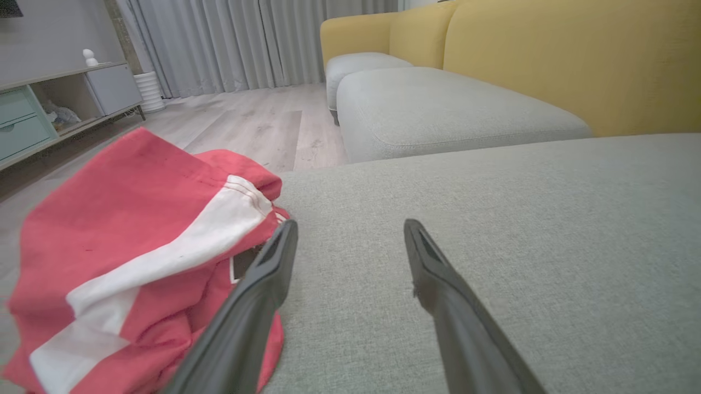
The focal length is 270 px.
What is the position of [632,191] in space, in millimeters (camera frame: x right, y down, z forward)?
(319, -19, 288)

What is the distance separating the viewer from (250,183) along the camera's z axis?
209 millimetres

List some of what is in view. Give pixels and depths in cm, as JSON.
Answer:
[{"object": "garment", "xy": [126, 258], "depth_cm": 15.4}]

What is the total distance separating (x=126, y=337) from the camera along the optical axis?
0.446 feet

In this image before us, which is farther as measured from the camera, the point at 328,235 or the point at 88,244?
the point at 328,235

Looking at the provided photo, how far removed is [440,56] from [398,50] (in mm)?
842

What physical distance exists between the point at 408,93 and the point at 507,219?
0.69 meters

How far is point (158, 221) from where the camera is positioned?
0.18 m

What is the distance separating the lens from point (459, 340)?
0.208 feet

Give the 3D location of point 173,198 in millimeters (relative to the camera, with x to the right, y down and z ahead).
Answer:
(-127, -7, 188)

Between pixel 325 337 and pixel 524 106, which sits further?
pixel 524 106

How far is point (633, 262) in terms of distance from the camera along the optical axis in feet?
0.69

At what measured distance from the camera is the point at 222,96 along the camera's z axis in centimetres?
313.8

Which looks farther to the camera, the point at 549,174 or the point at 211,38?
the point at 211,38

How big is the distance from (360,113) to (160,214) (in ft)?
2.43

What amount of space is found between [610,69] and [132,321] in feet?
3.19

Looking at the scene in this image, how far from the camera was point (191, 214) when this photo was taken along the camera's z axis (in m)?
0.19

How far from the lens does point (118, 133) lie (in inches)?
82.54
